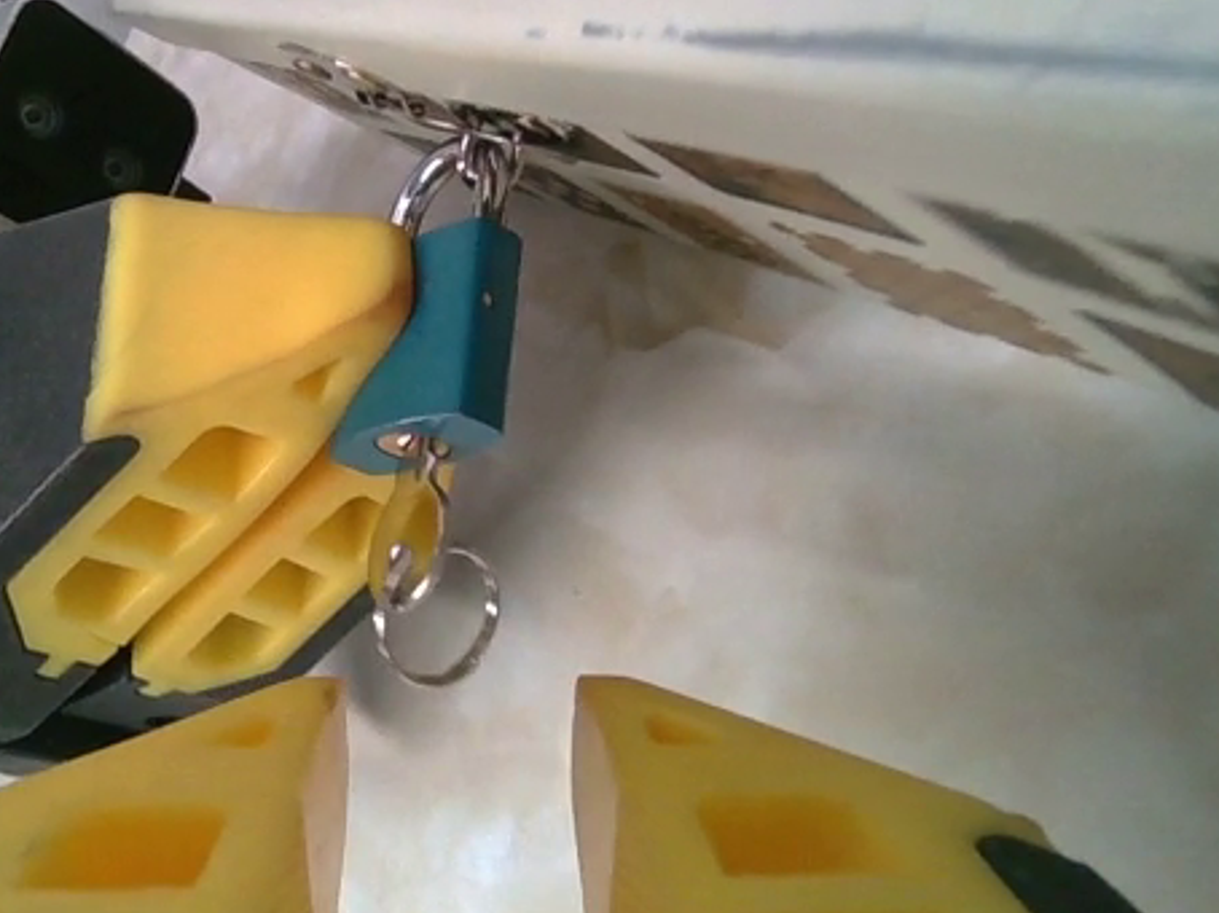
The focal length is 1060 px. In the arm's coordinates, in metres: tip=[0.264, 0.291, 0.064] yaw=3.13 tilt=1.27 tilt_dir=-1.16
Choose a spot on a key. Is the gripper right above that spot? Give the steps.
Key: pixel (409, 530)
Where the gripper would land: (837, 801)
Error right in the picture ≈ -0.027 m
Error up in the picture ≈ 0.033 m
Picture right, in the arm's axes = (cos(yaw), sin(yaw)) = (cos(3.13), sin(3.13)) = (-1.000, 0.012)
Picture up, in the arm's axes = (-sin(yaw), cos(yaw)) = (-0.012, -1.000)
Move = error right × picture right + error up × picture up = -0.027 × (-1.000, 0.012) + 0.033 × (-0.012, -1.000) = (0.027, -0.033) m
Target = tip + move = (0.264, 0.291) + (0.027, -0.033) = (0.291, 0.258) m
Distance to move = √(0.027² + (-0.033)²) = 0.043 m
Lined up (within 0.02 m)? 0.043 ≥ 0.02, so no
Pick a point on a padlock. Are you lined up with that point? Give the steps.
Padlock: pixel (441, 334)
Where the gripper would land: (837, 801)
Error right in the picture ≈ 0.001 m
Error up in the picture ≈ 0.041 m
Picture right, in the arm's axes = (cos(yaw), sin(yaw)) = (cos(3.13), sin(3.13)) = (-1.000, 0.012)
Picture up, in the arm's axes = (-sin(yaw), cos(yaw)) = (-0.012, -1.000)
Move = error right × picture right + error up × picture up = 0.001 × (-1.000, 0.012) + 0.041 × (-0.012, -1.000) = (-0.001, -0.041) m
Target = tip + move = (0.264, 0.291) + (-0.001, -0.041) = (0.263, 0.250) m
Distance to move = √((-0.001)² + (-0.041)²) = 0.041 m
Lined up (within 0.02 m)? 0.041 ≥ 0.02, so no
